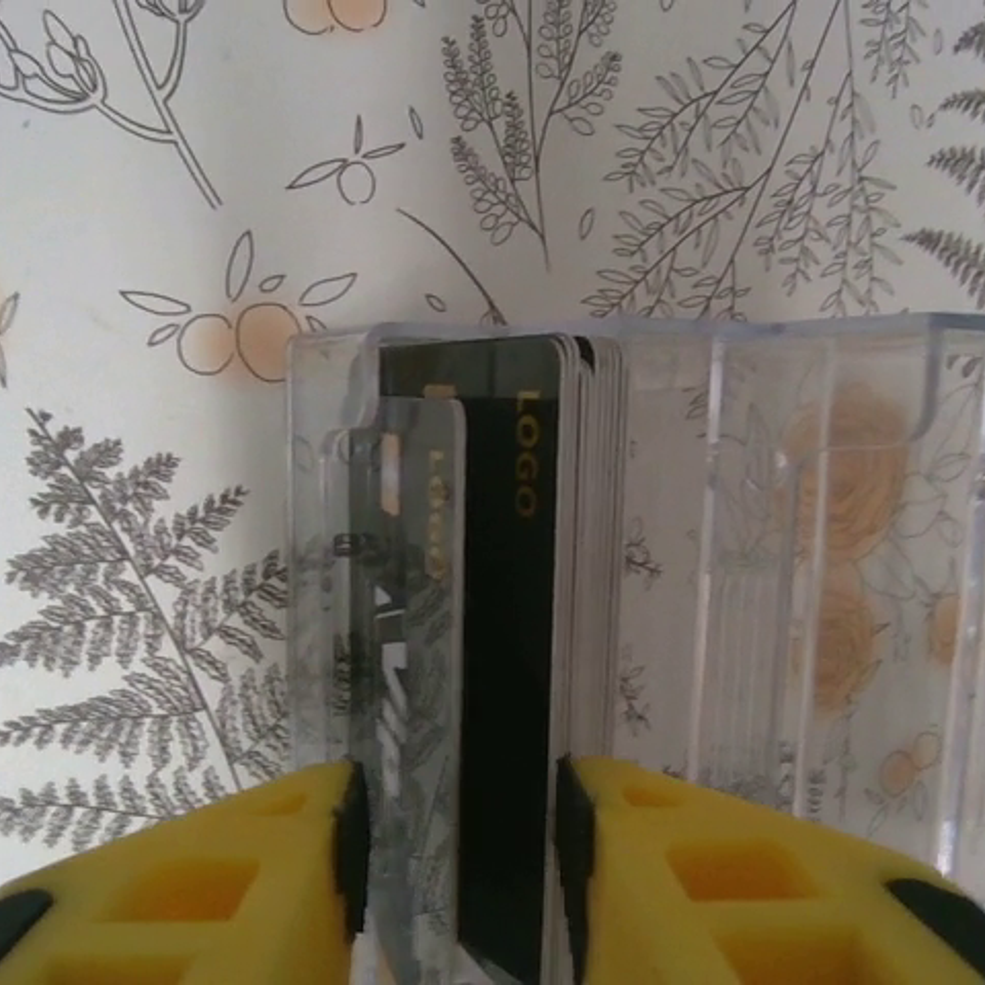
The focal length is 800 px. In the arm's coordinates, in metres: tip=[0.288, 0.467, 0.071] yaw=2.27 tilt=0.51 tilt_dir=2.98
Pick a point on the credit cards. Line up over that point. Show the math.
Credit cards: pixel (511, 678)
Going straight down, the gripper lands at: (440, 768)
Gap right in the image ≈ 0.007 m
Gap up in the image ≈ 0.013 m
Image right, in the arm's axes = (cos(yaw), sin(yaw)) = (cos(2.27), sin(2.27)) = (-0.644, 0.765)
Image up, in the arm's axes = (-sin(yaw), cos(yaw)) = (-0.765, -0.644)
Move = gap right × image right + gap up × image up = 0.007 × (-0.644, 0.765) + 0.013 × (-0.765, -0.644) = (-0.014, -0.003) m
Goal = tip + move = (0.288, 0.467) + (-0.014, -0.003) = (0.274, 0.464) m
Length of the move = √((-0.014)² + (-0.003)²) = 0.014 m
Lined up before the move (within 0.02 m)? 0.014 < 0.02, so yes
